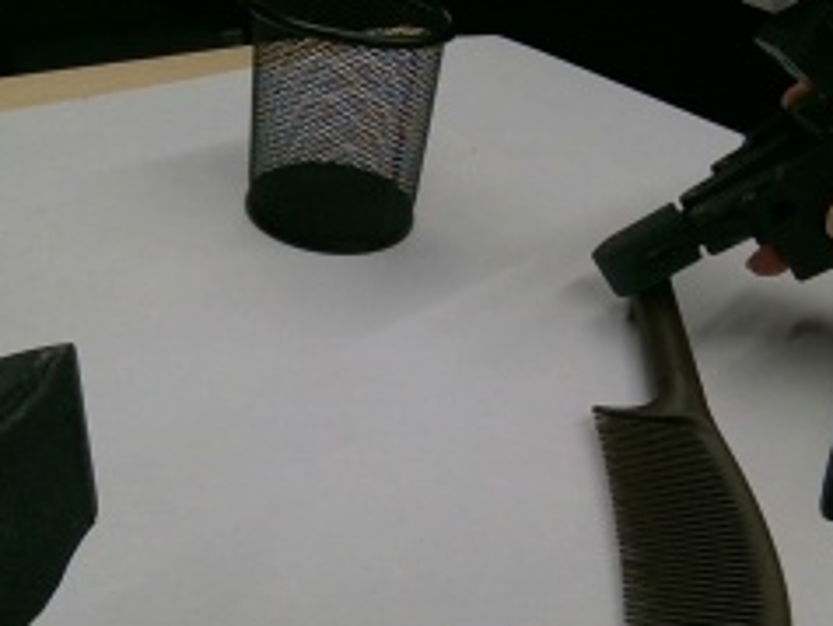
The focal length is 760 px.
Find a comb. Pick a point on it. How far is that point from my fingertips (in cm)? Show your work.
Where the fingertips would meet: at (477, 384), depth ≈ 11.2 cm
Comb: at (705, 599), depth ≈ 22.6 cm
Ahead = object depth - fingertip depth = 22.6 - 11.2 = 11.4 cm
Right of the fingertips ≈ 7.9 cm
Down from the fingertips ≈ 6.6 cm
Total distance = √(ahead² + right² + down²) = √(11.4² + 7.9² + 6.6²) = 15.4 cm
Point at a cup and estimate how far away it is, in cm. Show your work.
Position in the image: (344, 187)
Edge pixels: (253, 113), (428, 113)
Span in pixels = 428 - 253 = 175 px
Real span ≈ 7.5 cm
Depth = focal length · real span / span in pixels = 760 · 7.5 / 175 = 32.6 cm
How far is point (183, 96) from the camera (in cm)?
46.4
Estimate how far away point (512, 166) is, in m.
0.46
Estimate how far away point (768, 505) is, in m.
0.27
